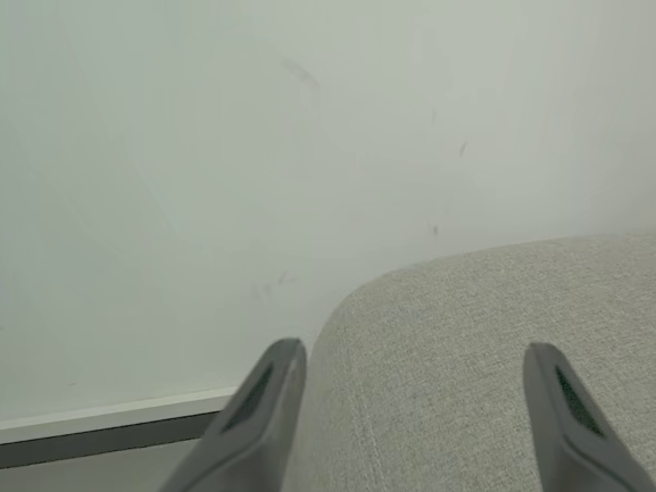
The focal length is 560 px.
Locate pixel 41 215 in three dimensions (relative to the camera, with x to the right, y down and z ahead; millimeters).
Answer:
(-277, -27, 599)

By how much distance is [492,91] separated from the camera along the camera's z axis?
57.8 centimetres

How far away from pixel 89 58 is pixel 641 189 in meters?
0.594

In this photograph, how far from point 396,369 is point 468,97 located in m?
0.377

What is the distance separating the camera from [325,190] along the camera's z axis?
0.610 metres

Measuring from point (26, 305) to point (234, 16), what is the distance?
1.208 ft

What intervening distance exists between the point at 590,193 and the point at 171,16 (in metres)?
0.471

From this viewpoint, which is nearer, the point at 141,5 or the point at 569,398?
the point at 569,398

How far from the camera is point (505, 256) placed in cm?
37.6

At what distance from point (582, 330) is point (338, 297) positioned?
16.33 inches

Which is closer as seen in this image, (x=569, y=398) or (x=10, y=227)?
(x=569, y=398)

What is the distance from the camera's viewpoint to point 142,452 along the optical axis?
2.345 ft

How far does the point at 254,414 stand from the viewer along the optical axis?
0.089 meters

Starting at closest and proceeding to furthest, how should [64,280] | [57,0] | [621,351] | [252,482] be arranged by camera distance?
[252,482] → [621,351] → [57,0] → [64,280]

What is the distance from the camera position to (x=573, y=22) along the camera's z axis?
55.5cm

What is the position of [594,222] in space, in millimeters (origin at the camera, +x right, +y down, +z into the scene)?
(321, -32, 647)

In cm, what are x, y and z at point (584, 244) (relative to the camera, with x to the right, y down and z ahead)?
(17.8, -0.2, 37.2)

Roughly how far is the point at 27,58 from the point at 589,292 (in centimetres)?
50.3

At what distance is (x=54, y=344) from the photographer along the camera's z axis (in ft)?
2.161

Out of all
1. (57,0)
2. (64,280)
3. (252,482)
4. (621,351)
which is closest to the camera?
(252,482)

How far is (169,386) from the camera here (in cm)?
69.7

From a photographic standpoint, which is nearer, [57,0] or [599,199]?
[57,0]

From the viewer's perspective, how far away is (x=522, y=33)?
0.557m
